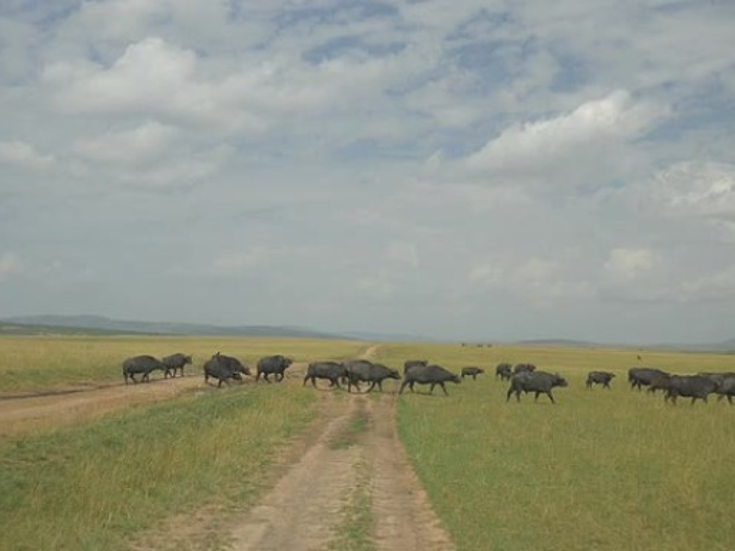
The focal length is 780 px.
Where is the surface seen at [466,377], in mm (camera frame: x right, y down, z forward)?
(7863, 8100, 61559)

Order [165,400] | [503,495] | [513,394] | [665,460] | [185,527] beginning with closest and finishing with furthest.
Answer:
[185,527] < [503,495] < [665,460] < [165,400] < [513,394]

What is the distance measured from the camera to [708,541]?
499 inches

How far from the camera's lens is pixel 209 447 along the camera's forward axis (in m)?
20.4

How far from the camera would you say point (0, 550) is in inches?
450

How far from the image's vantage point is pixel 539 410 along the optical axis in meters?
33.6

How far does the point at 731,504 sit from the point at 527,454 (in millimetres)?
6355

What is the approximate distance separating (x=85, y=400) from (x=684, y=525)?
95.3ft

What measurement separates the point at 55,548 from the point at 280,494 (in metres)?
5.34

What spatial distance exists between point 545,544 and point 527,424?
15.4m

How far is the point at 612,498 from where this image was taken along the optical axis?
50.9 feet

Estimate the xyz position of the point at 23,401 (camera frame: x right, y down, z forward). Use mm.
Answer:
(-14840, 5468, 34764)

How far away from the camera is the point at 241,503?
15.2 m

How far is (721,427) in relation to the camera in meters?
28.2

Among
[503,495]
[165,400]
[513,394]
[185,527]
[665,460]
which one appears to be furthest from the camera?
[513,394]

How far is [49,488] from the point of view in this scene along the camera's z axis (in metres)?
15.4

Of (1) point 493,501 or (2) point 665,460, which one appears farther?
(2) point 665,460

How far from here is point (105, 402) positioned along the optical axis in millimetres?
34699

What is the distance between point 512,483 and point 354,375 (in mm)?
27308

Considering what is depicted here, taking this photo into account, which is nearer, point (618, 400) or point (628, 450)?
point (628, 450)

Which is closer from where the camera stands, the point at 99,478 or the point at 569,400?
the point at 99,478

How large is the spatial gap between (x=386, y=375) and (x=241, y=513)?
30.3m

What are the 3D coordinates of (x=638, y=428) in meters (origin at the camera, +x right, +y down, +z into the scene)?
(9.60, 5.45, 27.10)
